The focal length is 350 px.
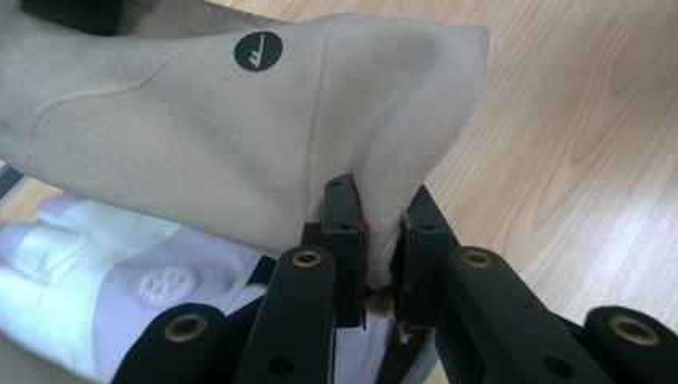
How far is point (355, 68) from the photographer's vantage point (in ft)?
0.327

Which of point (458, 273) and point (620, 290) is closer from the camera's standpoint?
point (458, 273)

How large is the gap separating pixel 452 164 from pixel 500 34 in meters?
0.116

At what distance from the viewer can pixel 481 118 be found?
24.5 centimetres

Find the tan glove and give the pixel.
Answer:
(240, 137)

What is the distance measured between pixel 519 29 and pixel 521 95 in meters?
0.060

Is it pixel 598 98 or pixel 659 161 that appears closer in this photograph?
pixel 659 161

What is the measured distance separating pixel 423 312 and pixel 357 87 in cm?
6.3

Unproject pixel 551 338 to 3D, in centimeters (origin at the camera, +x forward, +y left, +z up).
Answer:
(5.1, -3.1, -2.2)

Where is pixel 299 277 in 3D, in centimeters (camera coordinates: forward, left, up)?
(6.6, 0.7, -1.6)

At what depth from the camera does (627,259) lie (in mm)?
192

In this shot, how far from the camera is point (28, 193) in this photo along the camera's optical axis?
334mm

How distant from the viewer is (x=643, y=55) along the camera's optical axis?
23.2 centimetres

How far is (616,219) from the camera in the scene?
0.657ft

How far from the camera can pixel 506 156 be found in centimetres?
23.0

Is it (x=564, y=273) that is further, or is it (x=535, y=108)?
(x=535, y=108)

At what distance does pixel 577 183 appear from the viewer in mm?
213

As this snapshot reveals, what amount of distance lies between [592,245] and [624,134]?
77mm
